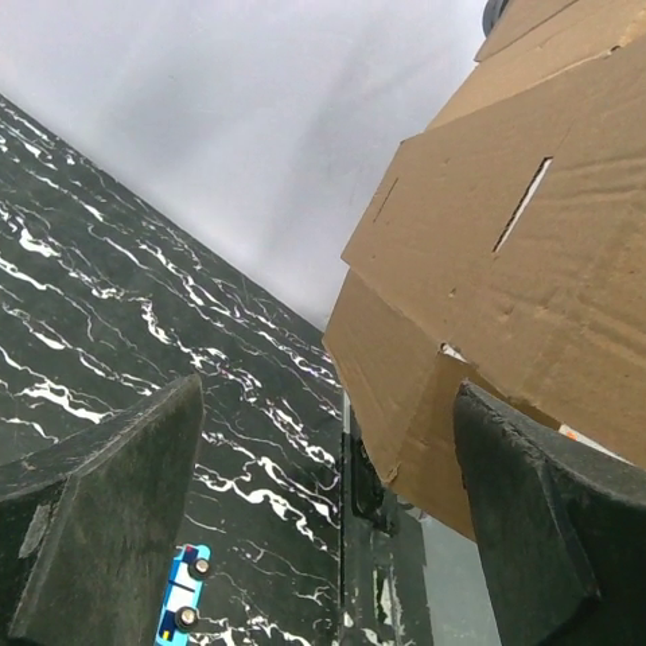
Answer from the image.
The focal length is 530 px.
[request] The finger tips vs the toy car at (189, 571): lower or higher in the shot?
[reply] higher
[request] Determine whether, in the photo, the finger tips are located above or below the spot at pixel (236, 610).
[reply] above
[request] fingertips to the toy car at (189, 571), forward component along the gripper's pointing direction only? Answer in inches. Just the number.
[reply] 1.0
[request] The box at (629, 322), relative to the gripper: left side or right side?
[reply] right
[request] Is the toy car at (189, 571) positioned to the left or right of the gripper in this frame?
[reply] left
